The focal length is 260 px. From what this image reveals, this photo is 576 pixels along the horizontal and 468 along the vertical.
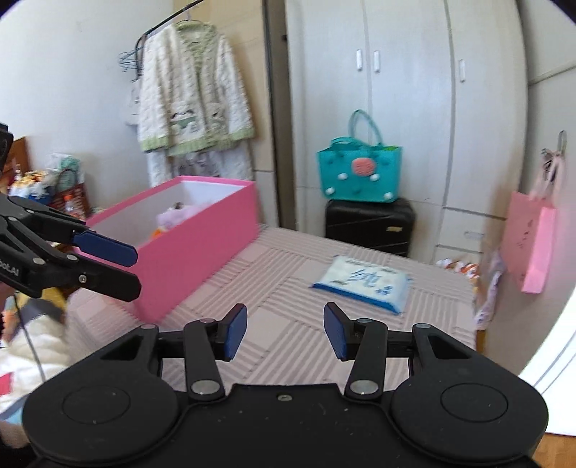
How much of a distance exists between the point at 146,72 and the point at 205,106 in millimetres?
329

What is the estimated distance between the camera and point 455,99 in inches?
30.48

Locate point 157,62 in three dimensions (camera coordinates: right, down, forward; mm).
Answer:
(-528, -782, 822)

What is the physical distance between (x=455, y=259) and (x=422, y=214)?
285 millimetres

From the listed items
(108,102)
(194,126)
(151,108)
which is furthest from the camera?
(108,102)

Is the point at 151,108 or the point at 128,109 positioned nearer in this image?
the point at 151,108

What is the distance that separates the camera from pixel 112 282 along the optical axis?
0.138 m

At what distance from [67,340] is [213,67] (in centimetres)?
124.8

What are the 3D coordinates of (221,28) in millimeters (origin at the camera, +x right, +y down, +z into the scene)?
(-352, -1232, 1081)

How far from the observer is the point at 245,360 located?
278mm

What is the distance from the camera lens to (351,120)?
3.302ft

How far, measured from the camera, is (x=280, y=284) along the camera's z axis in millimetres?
396

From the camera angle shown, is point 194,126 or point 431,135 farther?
point 194,126

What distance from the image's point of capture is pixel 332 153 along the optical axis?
36.91 inches

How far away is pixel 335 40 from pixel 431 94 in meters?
0.452

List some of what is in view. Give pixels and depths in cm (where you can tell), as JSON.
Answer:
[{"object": "pink box", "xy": [202, 259], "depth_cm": 38.9}, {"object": "striped table", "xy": [288, 266], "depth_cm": 43.6}, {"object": "blue-and-white tissue pack", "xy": [364, 283], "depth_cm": 36.4}, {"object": "cardigan", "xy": [196, 90], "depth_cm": 99.4}, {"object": "pink paper bag", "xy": [532, 245]}, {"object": "teal handbag", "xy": [360, 172], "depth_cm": 92.6}]

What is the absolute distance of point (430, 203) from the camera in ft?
3.405

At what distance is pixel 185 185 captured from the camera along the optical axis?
1.827ft
